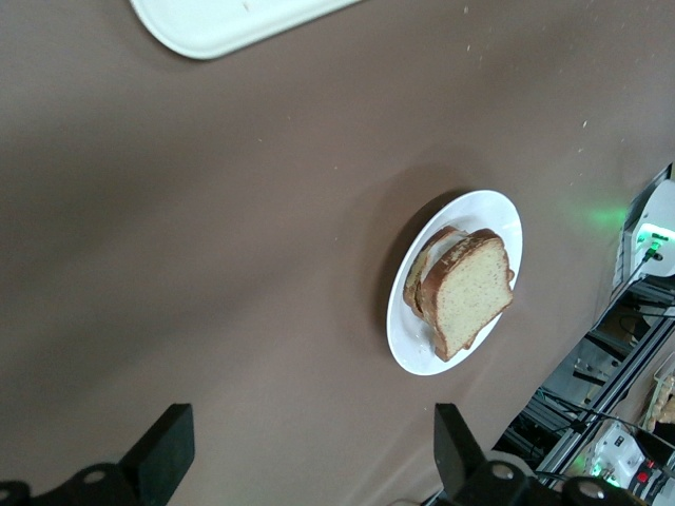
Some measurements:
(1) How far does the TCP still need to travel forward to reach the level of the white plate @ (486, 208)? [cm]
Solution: 29.4 cm
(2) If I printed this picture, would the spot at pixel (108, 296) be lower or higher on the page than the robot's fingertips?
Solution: Higher
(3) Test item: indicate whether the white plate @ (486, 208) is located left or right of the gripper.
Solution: Right
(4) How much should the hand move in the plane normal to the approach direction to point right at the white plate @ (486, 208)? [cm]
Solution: 17.0 cm to the right and 9.1 cm up
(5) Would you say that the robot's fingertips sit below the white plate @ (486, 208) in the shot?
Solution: Yes
